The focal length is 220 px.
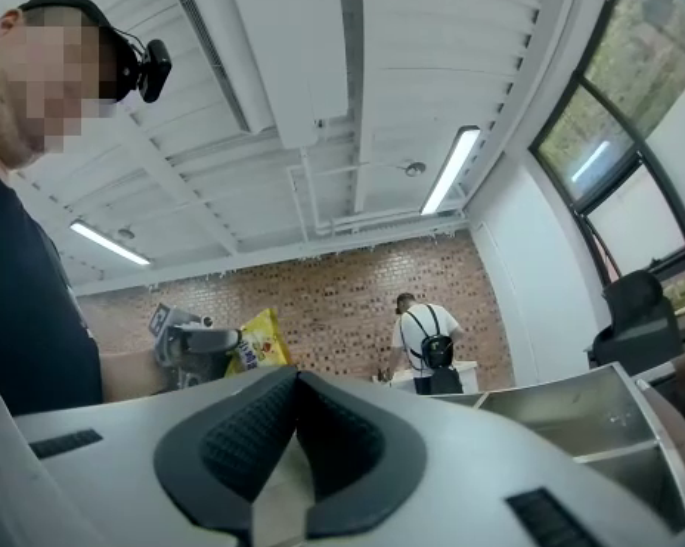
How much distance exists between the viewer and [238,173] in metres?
1.864

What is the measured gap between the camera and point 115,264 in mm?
2625

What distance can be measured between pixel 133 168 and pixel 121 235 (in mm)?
742

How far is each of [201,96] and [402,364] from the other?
3139mm

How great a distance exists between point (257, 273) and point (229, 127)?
1932 millimetres

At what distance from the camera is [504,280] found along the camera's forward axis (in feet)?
8.289

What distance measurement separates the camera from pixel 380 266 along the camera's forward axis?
115.52 inches

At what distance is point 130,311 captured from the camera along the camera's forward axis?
2626mm

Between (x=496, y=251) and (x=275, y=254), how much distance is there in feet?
9.384

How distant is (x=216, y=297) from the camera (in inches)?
109.17

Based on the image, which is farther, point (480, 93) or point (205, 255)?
point (205, 255)

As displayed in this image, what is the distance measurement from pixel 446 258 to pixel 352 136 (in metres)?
1.993

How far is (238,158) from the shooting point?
1.707 metres

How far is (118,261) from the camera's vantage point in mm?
2570

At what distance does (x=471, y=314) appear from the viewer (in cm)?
267.6

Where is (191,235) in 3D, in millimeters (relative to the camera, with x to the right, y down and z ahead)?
(-2000, -502, 2510)

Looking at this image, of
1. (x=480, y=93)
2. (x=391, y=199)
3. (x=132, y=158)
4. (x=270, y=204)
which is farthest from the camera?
(x=391, y=199)

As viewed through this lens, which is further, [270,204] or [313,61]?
[270,204]

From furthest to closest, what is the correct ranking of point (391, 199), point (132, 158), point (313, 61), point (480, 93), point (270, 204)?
point (391, 199), point (270, 204), point (480, 93), point (132, 158), point (313, 61)

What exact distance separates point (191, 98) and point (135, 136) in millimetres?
534

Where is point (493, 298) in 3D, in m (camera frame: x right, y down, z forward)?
(1.978, 0.339, 2.721)

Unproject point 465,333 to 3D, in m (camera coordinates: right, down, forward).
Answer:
(1.517, 0.740, 2.608)
